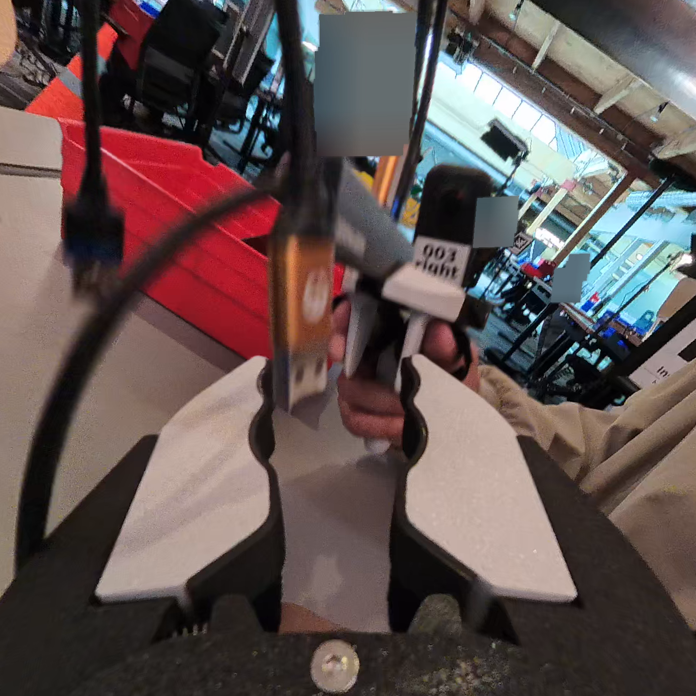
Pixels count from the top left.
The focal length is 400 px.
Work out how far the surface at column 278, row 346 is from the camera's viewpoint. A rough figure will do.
0.08 m

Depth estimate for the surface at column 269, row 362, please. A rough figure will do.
0.12 m

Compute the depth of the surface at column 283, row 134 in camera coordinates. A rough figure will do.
4.36 m

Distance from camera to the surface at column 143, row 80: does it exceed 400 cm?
nope

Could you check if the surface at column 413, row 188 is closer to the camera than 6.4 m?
yep

